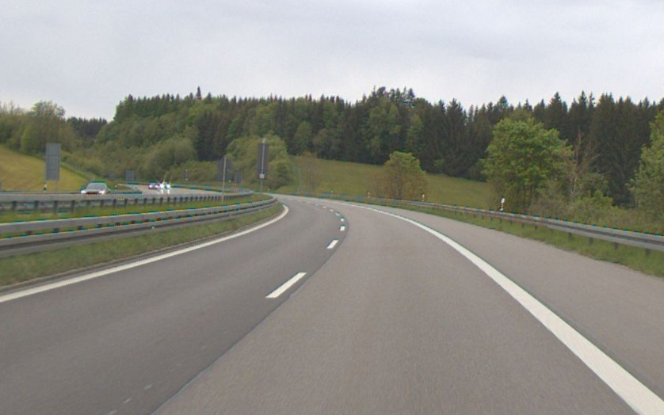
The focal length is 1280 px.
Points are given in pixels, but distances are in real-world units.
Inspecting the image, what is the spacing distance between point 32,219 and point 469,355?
18733mm

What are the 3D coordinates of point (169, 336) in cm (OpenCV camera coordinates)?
(-176, 135, 1429)

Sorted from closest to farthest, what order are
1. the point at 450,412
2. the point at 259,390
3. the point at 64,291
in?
the point at 450,412
the point at 259,390
the point at 64,291

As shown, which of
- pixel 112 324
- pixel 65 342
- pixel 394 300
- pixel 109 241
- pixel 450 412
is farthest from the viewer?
pixel 109 241

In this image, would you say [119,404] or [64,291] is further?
[64,291]

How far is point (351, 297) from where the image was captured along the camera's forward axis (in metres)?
19.6

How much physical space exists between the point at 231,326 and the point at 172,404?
5.66m

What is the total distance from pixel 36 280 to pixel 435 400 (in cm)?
1392

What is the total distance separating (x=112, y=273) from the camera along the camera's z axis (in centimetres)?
2572

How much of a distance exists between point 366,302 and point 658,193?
30.6 metres

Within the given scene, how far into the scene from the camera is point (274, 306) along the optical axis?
18094 mm

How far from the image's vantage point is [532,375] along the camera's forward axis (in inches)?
438

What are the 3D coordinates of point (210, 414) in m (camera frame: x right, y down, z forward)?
(-0.85, 1.39, 9.15)

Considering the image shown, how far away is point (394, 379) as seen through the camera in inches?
421

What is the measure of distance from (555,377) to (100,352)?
4521mm

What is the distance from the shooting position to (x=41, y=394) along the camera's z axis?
10055 millimetres

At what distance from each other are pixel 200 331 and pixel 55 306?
412cm

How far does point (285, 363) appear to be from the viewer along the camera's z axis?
11809 mm

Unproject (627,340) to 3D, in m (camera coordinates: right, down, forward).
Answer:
(3.22, 1.38, 13.77)

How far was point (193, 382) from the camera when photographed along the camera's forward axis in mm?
10787

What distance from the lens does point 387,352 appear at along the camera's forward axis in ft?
41.6

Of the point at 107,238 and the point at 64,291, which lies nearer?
the point at 64,291

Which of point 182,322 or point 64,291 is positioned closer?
point 182,322
